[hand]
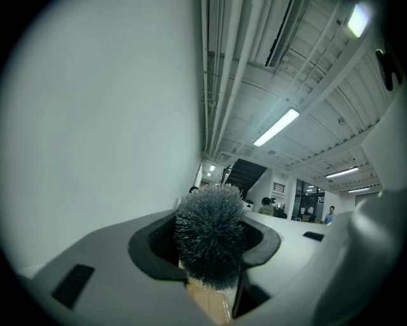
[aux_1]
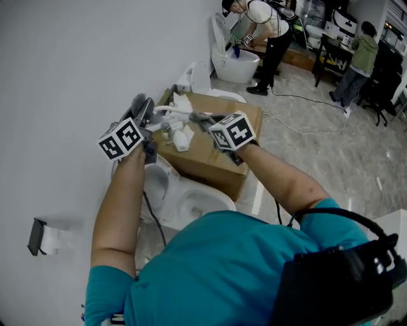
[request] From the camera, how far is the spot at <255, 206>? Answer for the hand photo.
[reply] Around 10.9 ft
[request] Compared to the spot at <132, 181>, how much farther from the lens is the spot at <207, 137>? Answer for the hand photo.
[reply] Around 5.8 ft
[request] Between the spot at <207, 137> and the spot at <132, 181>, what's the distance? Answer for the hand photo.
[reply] Around 6.5 ft
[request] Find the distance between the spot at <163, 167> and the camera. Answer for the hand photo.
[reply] Around 3.0 ft
